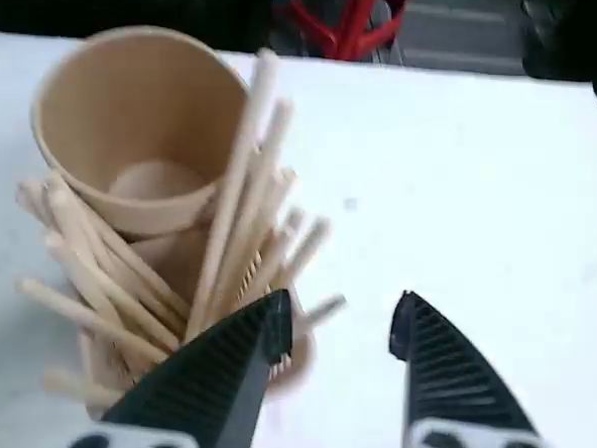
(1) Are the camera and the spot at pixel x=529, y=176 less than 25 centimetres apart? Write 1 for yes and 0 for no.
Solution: 0
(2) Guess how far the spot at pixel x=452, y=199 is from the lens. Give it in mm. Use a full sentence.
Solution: The z-distance from the camera to the spot at pixel x=452, y=199 is 390 millimetres.
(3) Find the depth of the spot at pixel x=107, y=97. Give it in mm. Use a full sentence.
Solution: Relative to the camera, the spot at pixel x=107, y=97 sits at a depth of 188 millimetres.
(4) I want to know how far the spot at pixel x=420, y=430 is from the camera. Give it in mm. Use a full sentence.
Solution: The camera sees the spot at pixel x=420, y=430 at a depth of 78 millimetres.
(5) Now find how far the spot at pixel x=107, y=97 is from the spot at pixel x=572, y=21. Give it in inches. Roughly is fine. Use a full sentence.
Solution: The distance of the spot at pixel x=572, y=21 from the spot at pixel x=107, y=97 is about 72 inches.
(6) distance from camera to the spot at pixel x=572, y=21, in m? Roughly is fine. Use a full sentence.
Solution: From the lens, the spot at pixel x=572, y=21 is about 1.57 metres away.
